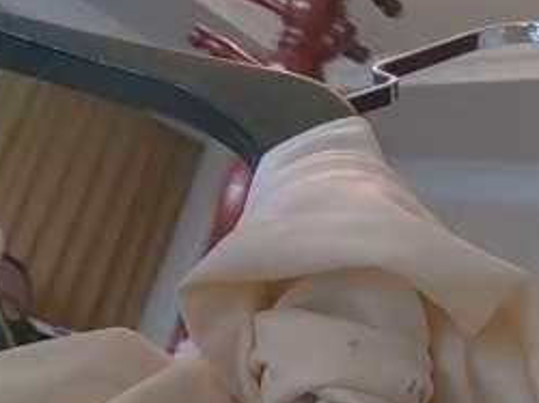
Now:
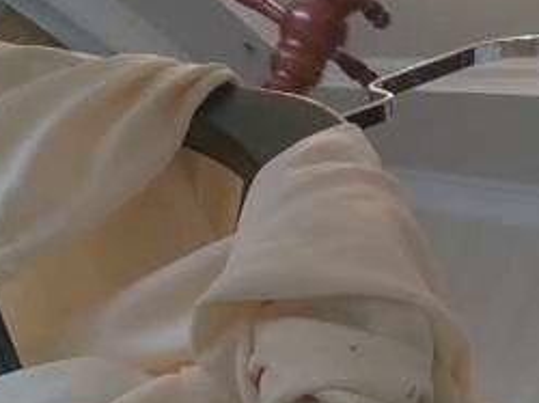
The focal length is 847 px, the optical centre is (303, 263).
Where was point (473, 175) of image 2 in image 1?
[491, 160]
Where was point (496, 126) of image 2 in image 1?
[508, 110]
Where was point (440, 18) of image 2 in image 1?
[440, 11]
